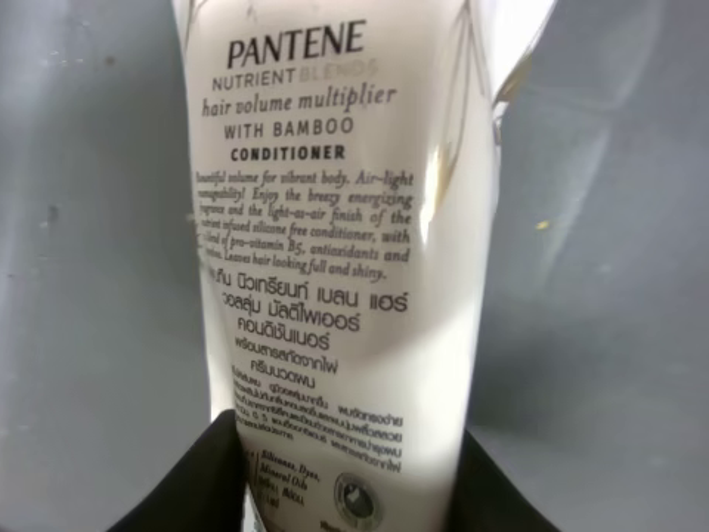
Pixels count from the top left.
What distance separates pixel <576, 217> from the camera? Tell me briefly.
3.6 in from the camera.
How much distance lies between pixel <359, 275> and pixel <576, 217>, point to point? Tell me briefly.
approx 2.0 in
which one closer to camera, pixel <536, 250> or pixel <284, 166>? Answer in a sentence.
Pixel <284, 166> is nearer the lens.
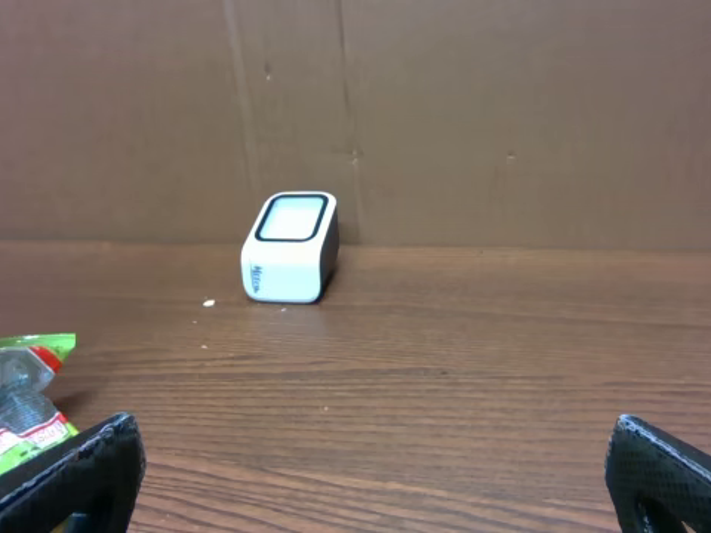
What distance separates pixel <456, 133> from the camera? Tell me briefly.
22.8 in from the camera.
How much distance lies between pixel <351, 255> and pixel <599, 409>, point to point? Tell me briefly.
approx 14.4 in
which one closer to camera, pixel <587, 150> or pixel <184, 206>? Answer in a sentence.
Pixel <587, 150> is nearer the lens.
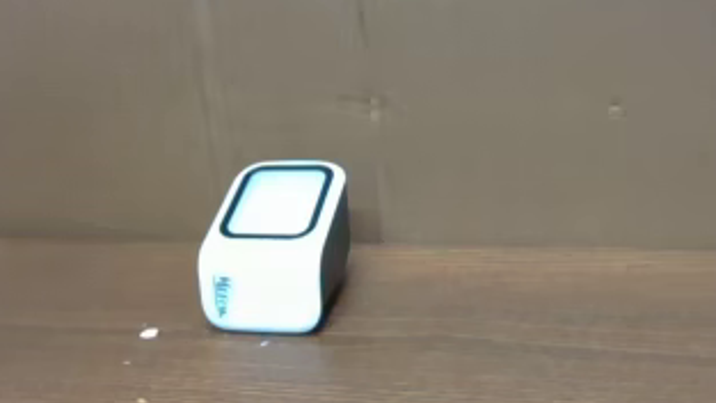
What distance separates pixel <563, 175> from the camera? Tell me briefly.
23.9 in from the camera.
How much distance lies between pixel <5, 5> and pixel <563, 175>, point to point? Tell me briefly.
approx 20.2 in
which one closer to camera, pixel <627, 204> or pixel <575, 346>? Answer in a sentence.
Pixel <575, 346> is nearer the lens.
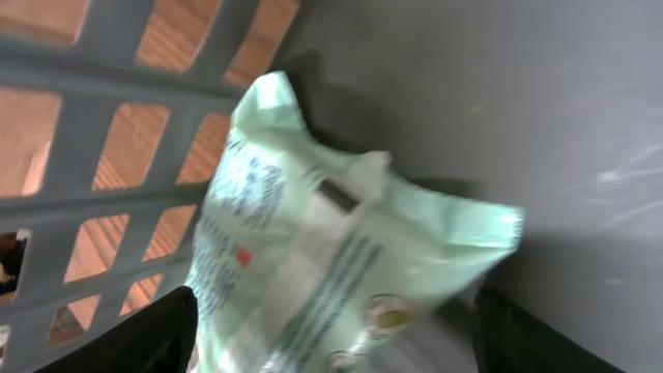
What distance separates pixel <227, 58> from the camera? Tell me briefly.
3.2 in from the camera.
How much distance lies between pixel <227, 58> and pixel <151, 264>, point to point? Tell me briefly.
approx 3.1 in
